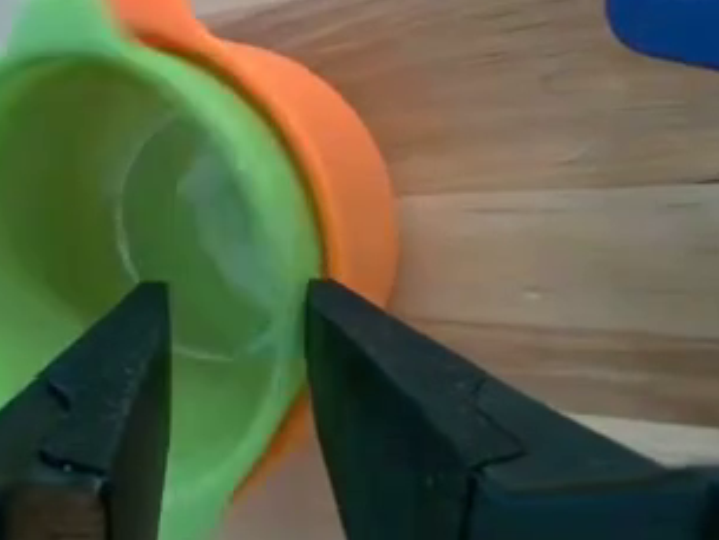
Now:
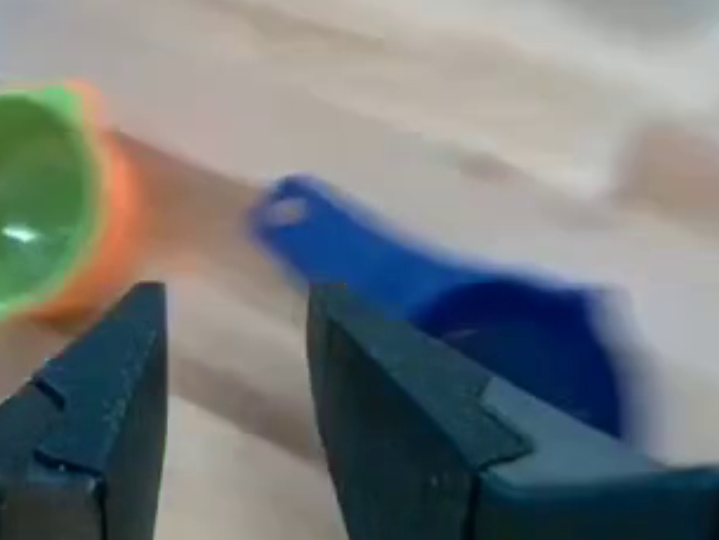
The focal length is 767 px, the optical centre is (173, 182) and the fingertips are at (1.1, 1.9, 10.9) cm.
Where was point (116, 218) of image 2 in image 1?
[303, 150]
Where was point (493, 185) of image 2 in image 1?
out of view
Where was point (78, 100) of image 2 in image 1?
[108, 4]
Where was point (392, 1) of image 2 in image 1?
out of view
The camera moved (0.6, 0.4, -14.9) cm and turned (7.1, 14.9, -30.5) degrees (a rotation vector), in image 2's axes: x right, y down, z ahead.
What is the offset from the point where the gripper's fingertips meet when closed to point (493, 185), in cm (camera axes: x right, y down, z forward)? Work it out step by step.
Same point in image 1: out of view, so can't triangulate
Depth by eye ≈ 28.8 cm
Right of the camera = (x − centre x) × depth / focal length = (493 − 173) × 28.8 / 767 = 12.0 cm
Down from the camera = (y − centre y) × depth / focal length = (185 − 182) × 28.8 / 767 = 0.1 cm
Offset = (right, down, depth) − fingertips = (12.0, 0.1, 28.8) − (1.1, 1.9, 10.9) = (10.9, -1.8, 17.9) cm
Would closing now pinch that exact spot? no
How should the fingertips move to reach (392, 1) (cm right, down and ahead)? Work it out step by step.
Same point in image 1: out of view, so can't triangulate
Depth by eye ≈ 31.3 cm
Right of the camera = (x − centre x) × depth / focal length = (392 − 173) × 31.3 / 767 = 8.9 cm
Down from the camera = (y − centre y) × depth / focal length = (1 − 182) × 31.3 / 767 = -7.4 cm
Offset = (right, down, depth) − fingertips = (8.9, -7.4, 31.3) − (1.1, 1.9, 10.9) = (7.8, -9.3, 20.4) cm
Would closing now pinch that exact spot? no
